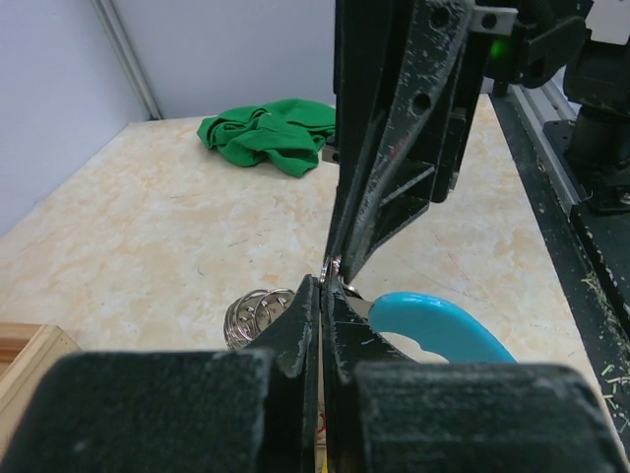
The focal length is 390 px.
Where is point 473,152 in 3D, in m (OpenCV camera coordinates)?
(0.210, -0.116, 0.523)

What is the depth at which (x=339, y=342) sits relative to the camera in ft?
0.279

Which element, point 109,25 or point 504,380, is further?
point 109,25

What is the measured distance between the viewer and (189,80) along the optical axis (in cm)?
79.9

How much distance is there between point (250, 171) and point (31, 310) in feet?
1.052

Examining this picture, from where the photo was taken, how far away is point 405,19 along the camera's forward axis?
15.7 cm

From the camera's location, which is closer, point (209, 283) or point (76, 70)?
point (209, 283)

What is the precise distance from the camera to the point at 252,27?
0.707m

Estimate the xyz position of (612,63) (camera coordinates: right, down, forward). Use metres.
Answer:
(0.276, -0.163, 0.358)

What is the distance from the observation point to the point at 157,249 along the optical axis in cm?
46.9

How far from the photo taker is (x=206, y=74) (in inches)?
30.90

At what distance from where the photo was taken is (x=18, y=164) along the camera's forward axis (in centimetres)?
57.6

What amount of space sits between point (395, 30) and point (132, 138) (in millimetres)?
708

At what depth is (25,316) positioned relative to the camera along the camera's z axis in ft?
1.370

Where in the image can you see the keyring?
[433,325]

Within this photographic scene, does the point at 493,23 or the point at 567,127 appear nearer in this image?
the point at 493,23

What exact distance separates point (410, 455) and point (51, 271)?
55.5 centimetres

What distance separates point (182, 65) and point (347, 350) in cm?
84.4
